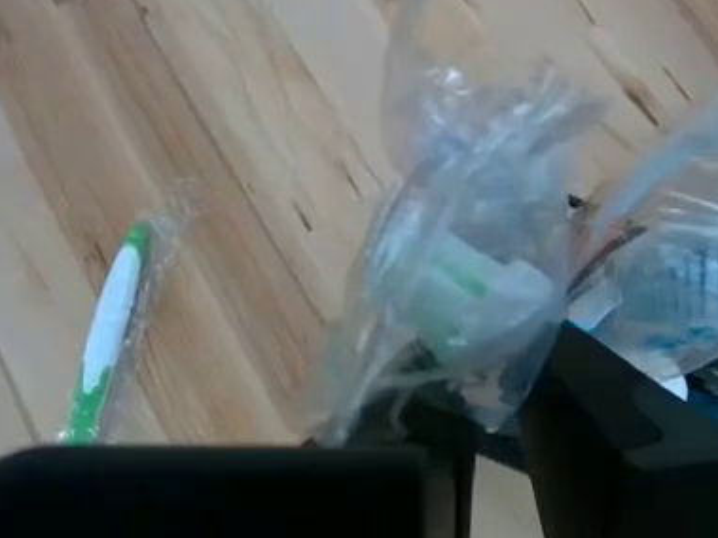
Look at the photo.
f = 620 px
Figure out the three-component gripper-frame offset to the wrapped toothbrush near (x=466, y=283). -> 1 centimetre to the left, 2 centimetres up and 2 centimetres back, gripper frame.
